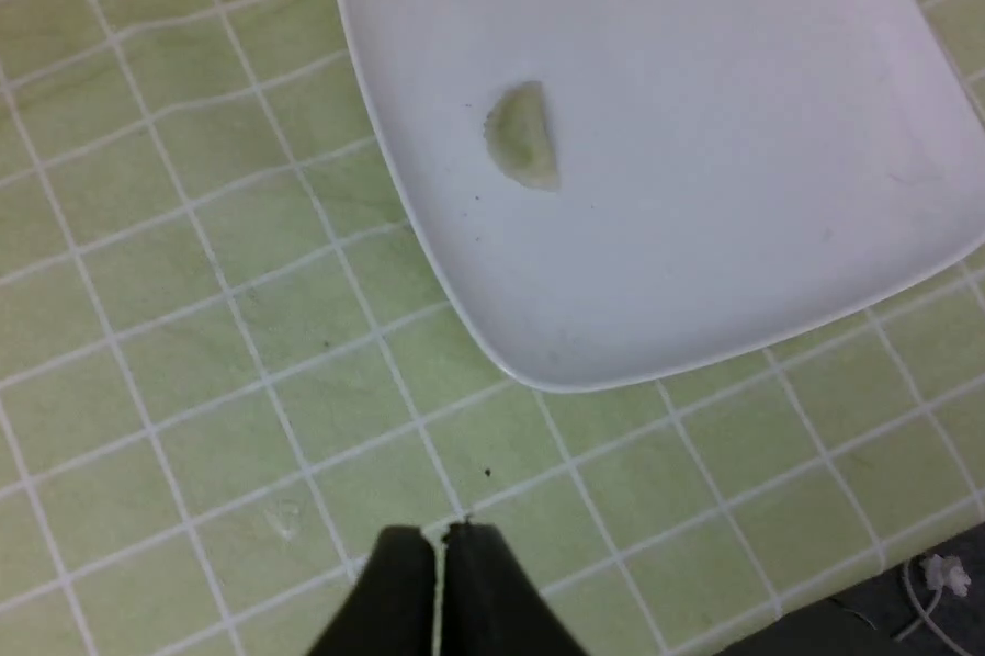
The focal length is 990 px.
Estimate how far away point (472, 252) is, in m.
0.399
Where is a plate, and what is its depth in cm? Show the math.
Pixel: (783, 179)
Edge pixels: (398, 190), (932, 37)
Span in pixels = √((932 - 398)² + (190 - 37)²) = 555 px
Actual span ≈ 23.8 cm
Depth = focal length · actual span / span in pixels = 990 · 23.8 / 555 = 42.5 cm
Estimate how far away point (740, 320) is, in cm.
40.4
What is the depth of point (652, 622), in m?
0.376
